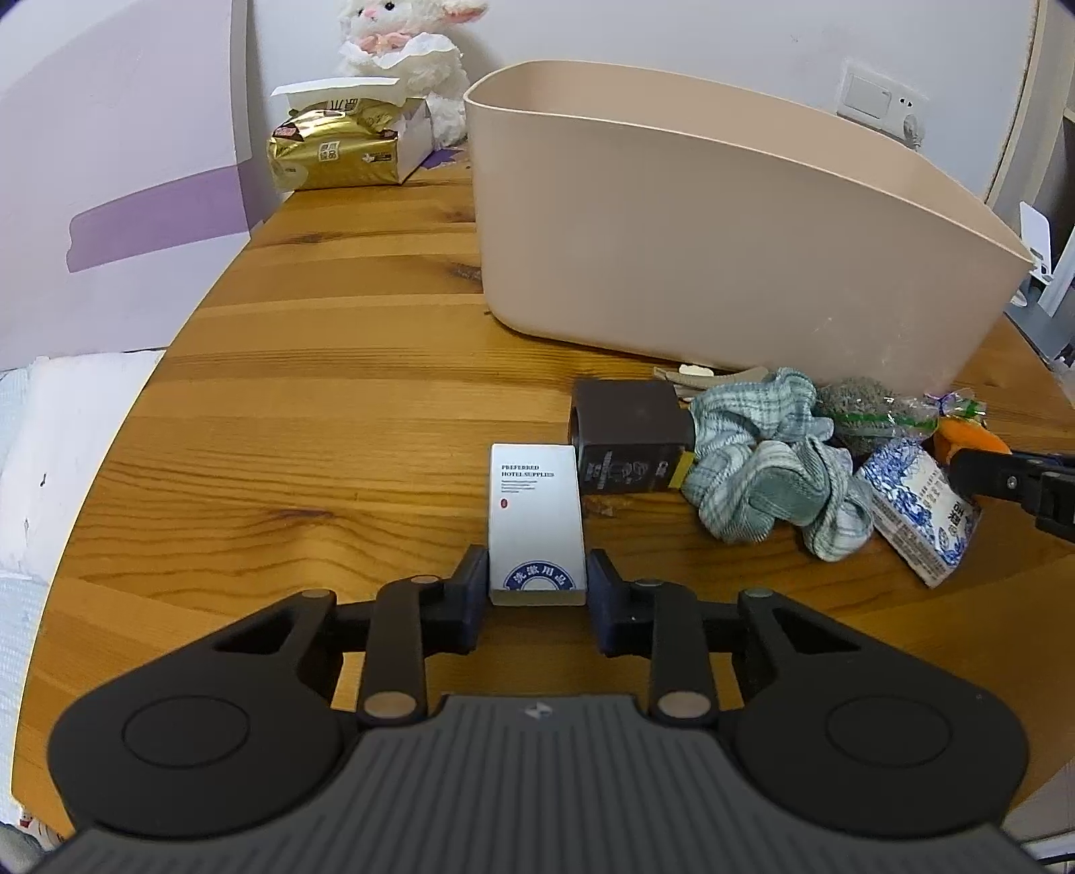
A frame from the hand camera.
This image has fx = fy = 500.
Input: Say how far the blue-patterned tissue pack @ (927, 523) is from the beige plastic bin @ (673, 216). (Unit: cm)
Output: 16.6 cm.
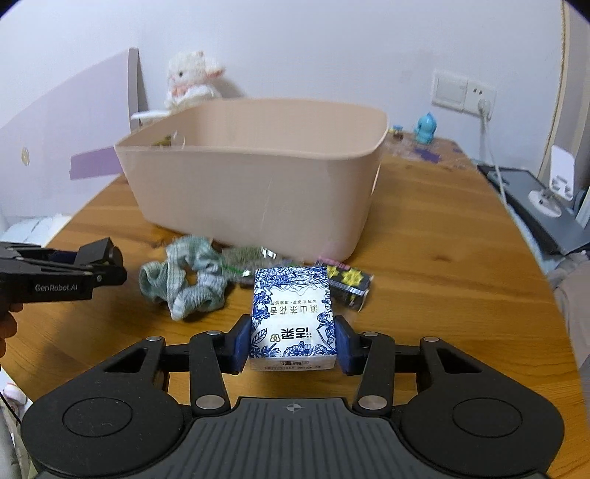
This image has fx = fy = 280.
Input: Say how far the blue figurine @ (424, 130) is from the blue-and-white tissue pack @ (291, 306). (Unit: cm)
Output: 57.6 cm.
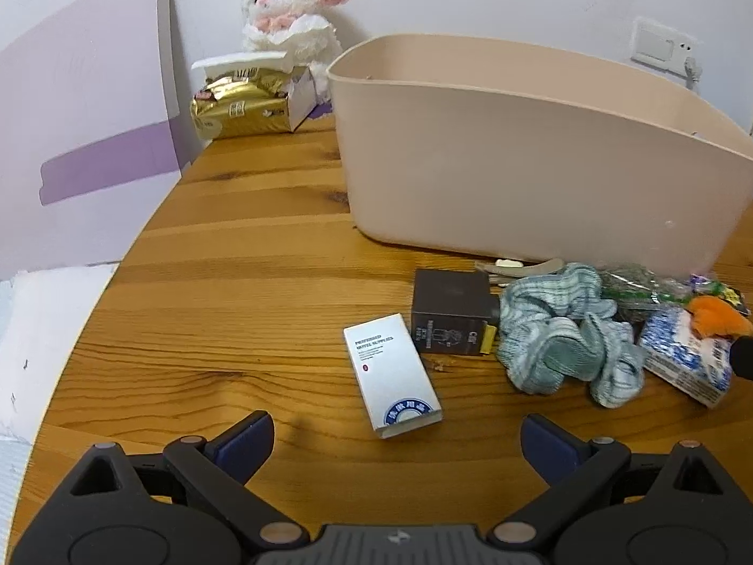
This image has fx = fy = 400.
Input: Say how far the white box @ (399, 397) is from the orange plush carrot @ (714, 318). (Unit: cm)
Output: 18.7 cm.
